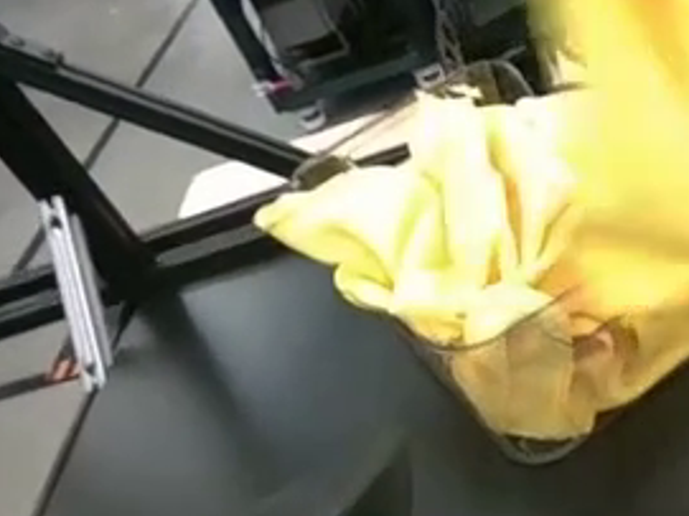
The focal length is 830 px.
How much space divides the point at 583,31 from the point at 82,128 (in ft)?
11.582

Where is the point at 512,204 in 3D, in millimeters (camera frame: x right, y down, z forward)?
(86, -28, 417)

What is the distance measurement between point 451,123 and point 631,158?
0.625ft

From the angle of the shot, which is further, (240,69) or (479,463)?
(240,69)

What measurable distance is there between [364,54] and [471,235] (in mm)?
2633

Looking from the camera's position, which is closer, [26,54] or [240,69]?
[26,54]

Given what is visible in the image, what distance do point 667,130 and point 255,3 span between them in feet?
8.815

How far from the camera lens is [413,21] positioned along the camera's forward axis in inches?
108.96

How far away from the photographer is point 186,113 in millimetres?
664

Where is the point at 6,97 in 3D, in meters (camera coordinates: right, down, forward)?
(-0.232, -0.111, 0.658)

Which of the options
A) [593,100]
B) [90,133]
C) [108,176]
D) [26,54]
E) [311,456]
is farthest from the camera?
[90,133]

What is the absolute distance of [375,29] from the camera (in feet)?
9.491

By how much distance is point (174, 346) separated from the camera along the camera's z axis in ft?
2.224

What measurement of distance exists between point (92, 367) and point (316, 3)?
7.682 feet

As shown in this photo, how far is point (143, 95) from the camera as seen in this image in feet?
2.159

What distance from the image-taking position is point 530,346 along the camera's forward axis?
37.9 centimetres

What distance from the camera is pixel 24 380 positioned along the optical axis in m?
2.486

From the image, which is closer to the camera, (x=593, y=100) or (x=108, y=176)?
(x=593, y=100)

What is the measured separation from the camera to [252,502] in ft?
1.652

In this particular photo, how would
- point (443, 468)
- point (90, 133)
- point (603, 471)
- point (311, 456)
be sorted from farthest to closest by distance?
point (90, 133) → point (311, 456) → point (443, 468) → point (603, 471)

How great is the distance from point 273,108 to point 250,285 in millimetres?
2411

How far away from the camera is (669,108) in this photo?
27.2 cm

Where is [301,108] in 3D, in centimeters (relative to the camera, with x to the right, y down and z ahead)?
(-13.0, -51.8, 301.2)
